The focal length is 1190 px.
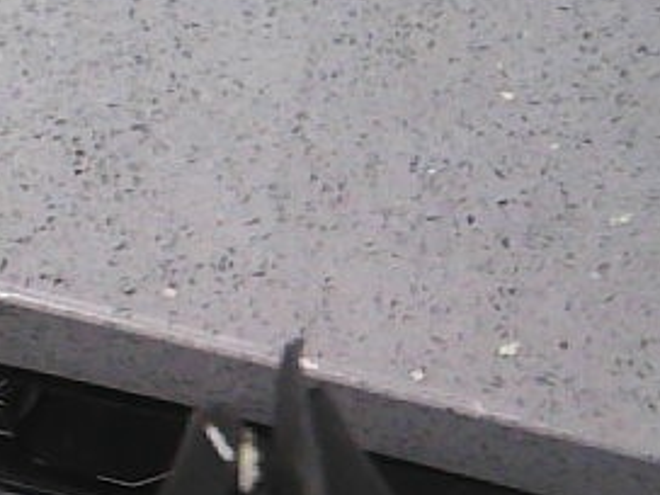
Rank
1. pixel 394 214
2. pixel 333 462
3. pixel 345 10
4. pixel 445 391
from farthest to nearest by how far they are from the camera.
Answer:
pixel 345 10 → pixel 394 214 → pixel 445 391 → pixel 333 462

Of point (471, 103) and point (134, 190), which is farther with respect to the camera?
point (471, 103)

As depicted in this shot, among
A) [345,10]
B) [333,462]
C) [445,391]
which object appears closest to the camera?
[333,462]

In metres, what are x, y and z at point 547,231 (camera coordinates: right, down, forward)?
(0.053, -0.004, 0.296)

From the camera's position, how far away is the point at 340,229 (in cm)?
29.1

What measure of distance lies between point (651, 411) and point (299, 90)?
11.5 cm

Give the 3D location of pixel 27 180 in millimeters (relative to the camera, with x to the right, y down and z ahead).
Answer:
(-74, -16, 288)

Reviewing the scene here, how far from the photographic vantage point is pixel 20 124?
0.969ft

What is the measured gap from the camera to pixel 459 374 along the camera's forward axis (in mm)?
275

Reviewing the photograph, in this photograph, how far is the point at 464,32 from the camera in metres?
0.325

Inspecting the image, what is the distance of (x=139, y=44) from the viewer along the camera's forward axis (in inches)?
12.24

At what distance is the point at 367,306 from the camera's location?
28.1 centimetres

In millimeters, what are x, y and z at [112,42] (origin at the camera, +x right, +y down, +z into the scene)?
(-57, -54, 311)

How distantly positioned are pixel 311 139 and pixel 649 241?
8.6 cm

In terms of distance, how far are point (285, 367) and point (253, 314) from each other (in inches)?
0.68

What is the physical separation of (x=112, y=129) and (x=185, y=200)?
0.028 m

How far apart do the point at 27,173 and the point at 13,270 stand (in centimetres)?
2.7

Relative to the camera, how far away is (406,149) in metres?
0.304

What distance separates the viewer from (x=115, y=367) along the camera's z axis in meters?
0.288

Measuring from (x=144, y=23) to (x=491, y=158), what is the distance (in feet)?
0.323

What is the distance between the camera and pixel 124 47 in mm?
310

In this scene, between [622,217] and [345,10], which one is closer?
[622,217]

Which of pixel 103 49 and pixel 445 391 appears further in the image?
pixel 103 49
